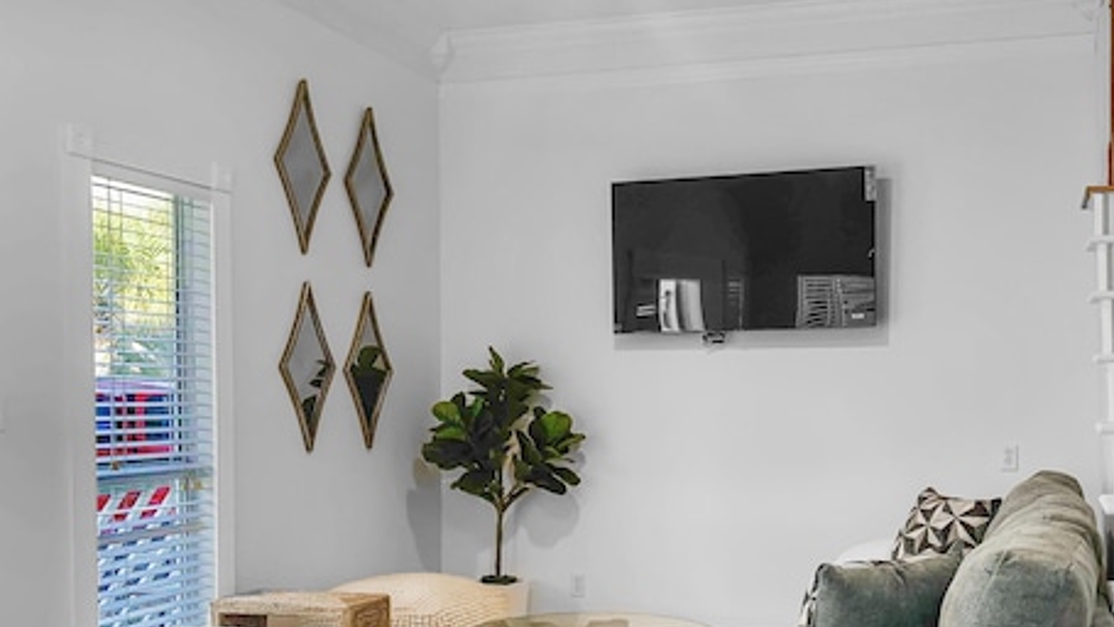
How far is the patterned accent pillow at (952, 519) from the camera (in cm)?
517.2
